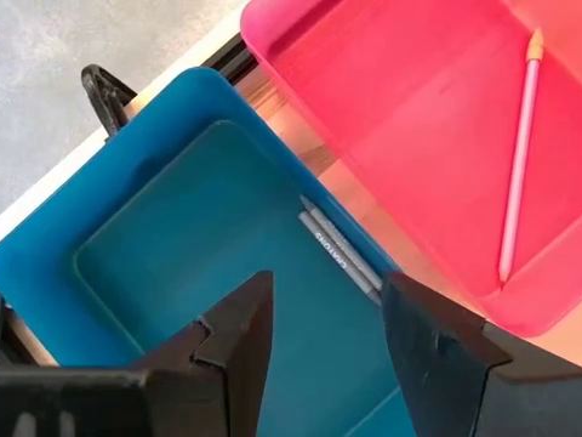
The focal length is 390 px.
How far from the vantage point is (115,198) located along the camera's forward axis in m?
0.29

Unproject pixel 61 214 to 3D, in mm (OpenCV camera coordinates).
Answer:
(-151, -3, 259)

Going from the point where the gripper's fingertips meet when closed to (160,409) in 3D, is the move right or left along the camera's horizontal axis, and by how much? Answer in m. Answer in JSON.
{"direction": "left", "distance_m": 0.024}

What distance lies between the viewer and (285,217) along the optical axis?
0.29 m

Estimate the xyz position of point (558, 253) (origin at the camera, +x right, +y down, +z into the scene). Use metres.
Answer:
(0.186, 0.024, 0.267)

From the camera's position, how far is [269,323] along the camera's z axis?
0.307 ft

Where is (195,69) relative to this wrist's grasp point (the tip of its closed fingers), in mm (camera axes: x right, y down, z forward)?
(-69, -109, 128)

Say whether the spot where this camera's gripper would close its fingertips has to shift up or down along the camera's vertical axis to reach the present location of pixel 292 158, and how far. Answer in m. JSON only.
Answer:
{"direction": "up", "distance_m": 0.055}

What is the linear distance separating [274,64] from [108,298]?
21.7 centimetres

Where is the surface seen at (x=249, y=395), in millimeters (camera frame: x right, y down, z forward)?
(-8, 33, 73)

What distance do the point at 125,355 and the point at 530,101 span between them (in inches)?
13.61

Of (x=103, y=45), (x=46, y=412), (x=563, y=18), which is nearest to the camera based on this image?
(x=46, y=412)

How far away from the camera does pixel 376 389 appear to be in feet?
0.92

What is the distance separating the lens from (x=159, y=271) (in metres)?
0.30

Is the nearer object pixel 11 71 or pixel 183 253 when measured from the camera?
pixel 183 253

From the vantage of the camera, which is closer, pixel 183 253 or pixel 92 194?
pixel 92 194

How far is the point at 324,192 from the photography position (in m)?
0.23

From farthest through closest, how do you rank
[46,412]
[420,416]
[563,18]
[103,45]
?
[103,45] → [563,18] → [420,416] → [46,412]

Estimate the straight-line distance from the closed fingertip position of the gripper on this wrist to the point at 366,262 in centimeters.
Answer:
17.3

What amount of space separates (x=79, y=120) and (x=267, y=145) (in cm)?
116.5

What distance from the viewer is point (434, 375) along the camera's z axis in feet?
0.25

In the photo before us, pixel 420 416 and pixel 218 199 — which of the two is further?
pixel 218 199

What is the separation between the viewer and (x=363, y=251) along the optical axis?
0.874 feet

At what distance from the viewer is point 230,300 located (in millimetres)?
84

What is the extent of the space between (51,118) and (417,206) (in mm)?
1308

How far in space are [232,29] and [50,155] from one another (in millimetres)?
1173

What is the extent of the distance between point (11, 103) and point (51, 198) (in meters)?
1.30
